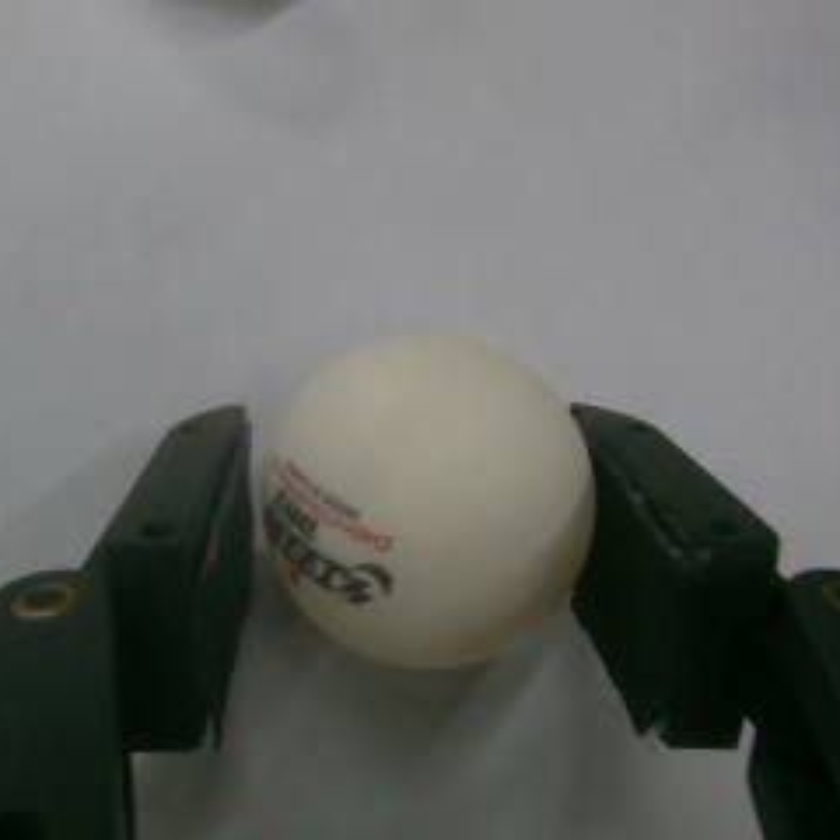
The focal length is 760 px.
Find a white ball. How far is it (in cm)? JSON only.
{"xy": [428, 477], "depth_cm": 6.8}
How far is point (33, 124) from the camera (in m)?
0.146
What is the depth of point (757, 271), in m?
0.151
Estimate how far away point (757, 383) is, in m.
0.137
